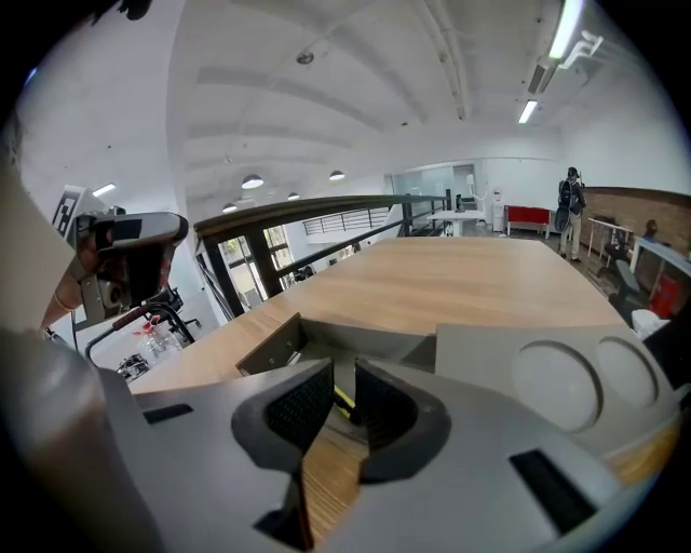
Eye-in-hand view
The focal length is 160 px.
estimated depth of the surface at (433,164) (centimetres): 440.2
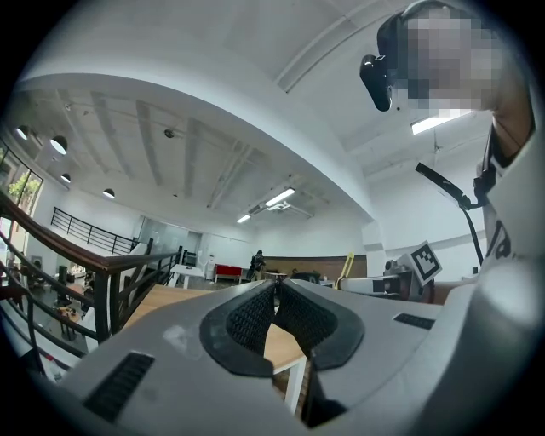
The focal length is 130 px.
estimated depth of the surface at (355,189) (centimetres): 203.0
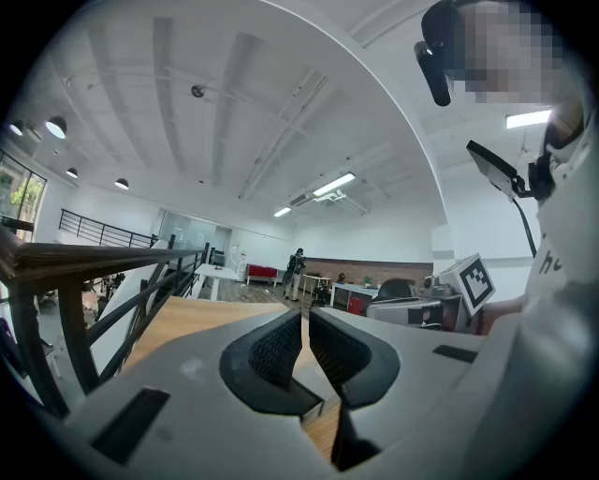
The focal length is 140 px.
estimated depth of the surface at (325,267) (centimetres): 480.9
